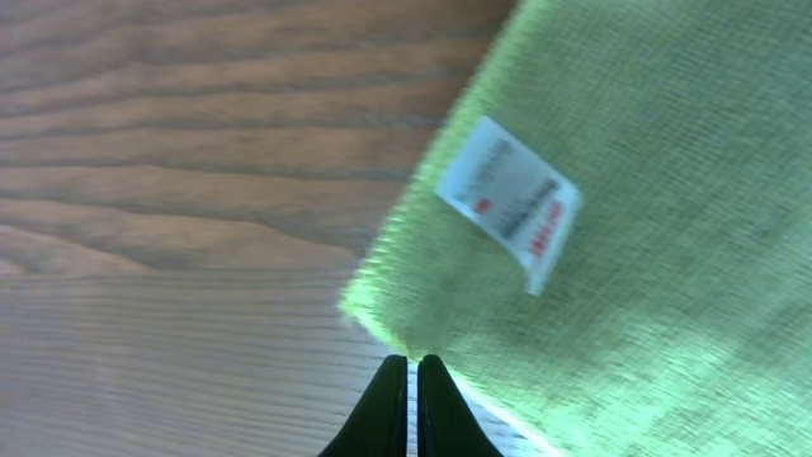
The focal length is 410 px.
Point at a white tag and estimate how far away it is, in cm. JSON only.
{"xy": [503, 188], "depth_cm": 9.7}
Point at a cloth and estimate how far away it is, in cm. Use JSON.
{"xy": [647, 362], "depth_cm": 9.2}
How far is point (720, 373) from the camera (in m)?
0.088
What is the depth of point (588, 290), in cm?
9.5
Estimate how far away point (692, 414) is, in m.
0.091
